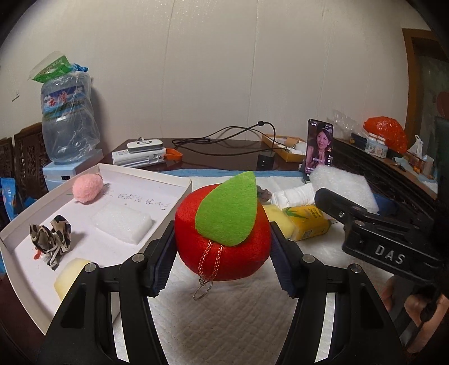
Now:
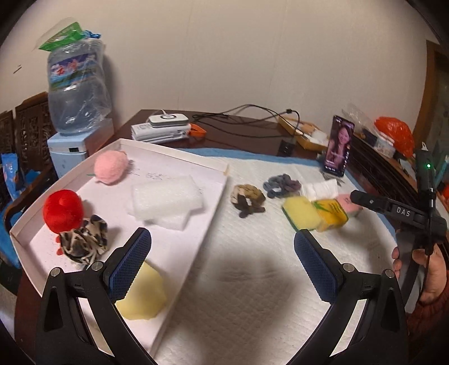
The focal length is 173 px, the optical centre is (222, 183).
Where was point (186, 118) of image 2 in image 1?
[160, 142]
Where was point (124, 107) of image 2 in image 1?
[112, 138]
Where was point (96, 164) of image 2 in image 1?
[74, 185]
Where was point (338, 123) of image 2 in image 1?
[314, 127]
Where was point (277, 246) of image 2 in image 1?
hidden
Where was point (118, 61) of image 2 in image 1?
[104, 93]
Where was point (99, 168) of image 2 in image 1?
[76, 188]
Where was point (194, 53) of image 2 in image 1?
[173, 81]
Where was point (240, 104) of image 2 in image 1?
[222, 126]
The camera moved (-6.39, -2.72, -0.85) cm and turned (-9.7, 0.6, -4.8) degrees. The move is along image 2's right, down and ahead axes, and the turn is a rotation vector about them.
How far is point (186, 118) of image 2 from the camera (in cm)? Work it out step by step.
In image 1: (160, 142)
Lens distortion: too large to triangulate
Depth ≈ 41.7 cm
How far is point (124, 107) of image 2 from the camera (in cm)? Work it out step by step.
In image 1: (112, 138)
Lens distortion: too large to triangulate
Depth ≈ 66.7 cm
